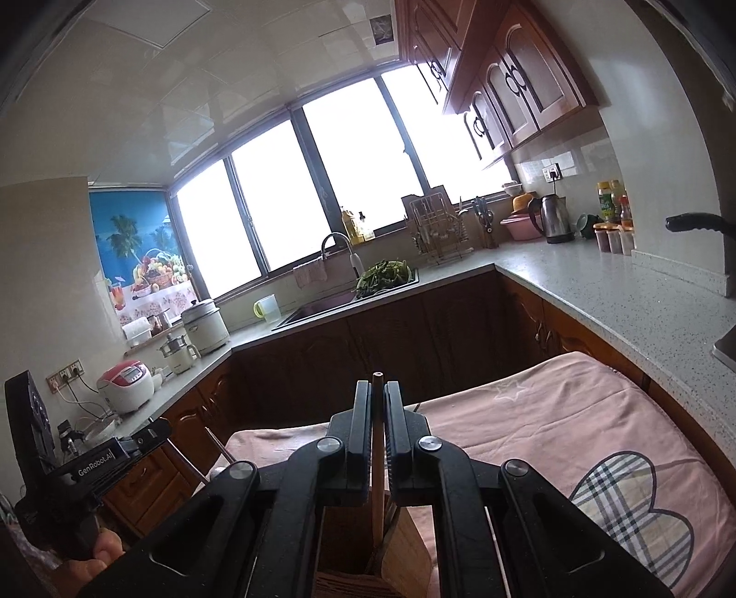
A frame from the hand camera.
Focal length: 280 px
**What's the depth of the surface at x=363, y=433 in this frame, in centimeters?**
8.7 cm

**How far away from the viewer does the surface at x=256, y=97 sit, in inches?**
53.8 in

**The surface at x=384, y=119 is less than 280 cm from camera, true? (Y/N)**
Y

